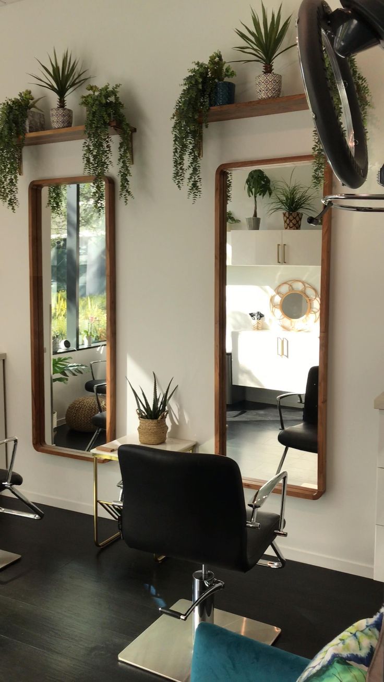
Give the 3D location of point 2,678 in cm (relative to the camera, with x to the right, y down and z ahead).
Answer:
(-68, 121, 217)

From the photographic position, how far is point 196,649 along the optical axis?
54.1 inches

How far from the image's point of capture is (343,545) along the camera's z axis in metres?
2.96

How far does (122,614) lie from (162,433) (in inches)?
36.5

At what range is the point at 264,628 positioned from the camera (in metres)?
2.46

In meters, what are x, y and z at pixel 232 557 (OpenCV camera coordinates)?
(0.14, 0.73, 2.04)

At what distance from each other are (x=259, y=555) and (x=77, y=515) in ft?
5.94

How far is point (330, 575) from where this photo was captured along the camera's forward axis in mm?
2930

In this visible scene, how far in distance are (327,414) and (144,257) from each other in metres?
1.31

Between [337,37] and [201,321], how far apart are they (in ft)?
8.55

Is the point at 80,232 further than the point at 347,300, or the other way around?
the point at 80,232

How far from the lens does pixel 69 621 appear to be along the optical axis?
8.33 feet

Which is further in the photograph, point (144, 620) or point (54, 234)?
point (54, 234)

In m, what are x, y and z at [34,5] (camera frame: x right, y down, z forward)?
(-0.93, -1.99, 3.60)

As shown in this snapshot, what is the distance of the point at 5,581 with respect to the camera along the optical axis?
2875 millimetres

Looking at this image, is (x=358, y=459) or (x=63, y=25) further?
(x=63, y=25)

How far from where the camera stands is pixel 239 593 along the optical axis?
9.12ft

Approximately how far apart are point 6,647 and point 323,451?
1.61 m

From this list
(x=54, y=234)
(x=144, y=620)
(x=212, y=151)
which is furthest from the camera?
(x=54, y=234)

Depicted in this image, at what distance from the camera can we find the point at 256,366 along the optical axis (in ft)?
10.4

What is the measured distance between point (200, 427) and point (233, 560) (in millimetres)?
1282

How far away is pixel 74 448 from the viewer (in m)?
3.72

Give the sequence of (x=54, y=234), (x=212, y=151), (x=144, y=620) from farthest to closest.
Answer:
1. (x=54, y=234)
2. (x=212, y=151)
3. (x=144, y=620)
